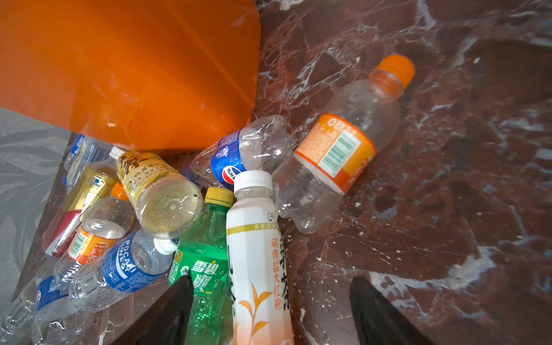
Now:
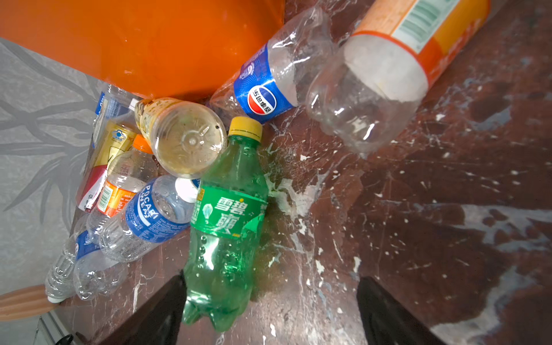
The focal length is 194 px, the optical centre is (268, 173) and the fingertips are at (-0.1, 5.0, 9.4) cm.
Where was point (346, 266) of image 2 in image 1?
[295, 316]
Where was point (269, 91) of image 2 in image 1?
[239, 171]
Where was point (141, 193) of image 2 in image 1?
[120, 247]
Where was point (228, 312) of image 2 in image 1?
out of view
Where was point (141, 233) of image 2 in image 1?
[116, 285]
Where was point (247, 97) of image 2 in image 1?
[221, 171]
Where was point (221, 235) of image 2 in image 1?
[196, 293]
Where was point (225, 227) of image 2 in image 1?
[199, 286]
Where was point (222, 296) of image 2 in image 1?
out of view
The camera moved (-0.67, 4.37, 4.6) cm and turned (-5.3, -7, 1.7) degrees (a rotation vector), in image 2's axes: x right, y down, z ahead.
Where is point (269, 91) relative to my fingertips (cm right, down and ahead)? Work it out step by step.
In image 1: (239, 171)
Lens distortion: small, but non-square pixels can throw off triangulation
Depth ≈ 16.5 cm
Right of the camera ≈ 0.1 cm
Down from the camera ≈ -6.5 cm
From the fingertips = (right, down, depth) − fingertips = (0.1, -6.5, 16.5) − (-0.1, 5.0, 9.4) = (0.2, -11.5, 7.1) cm
If I closed now, would that point be between the fingertips? no
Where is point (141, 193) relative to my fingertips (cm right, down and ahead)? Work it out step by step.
In image 1: (120, 247)
Lens distortion: small, but non-square pixels can throw off triangulation
Depth ≈ 20.6 cm
Right of the camera ≈ -13.5 cm
Down from the camera ≈ 1.9 cm
From the fingertips = (right, down, depth) − fingertips = (-13.5, 1.9, 20.6) − (-0.1, 5.0, 9.4) = (-13.4, -3.1, 11.2) cm
If I closed now, would that point be between the fingertips? no
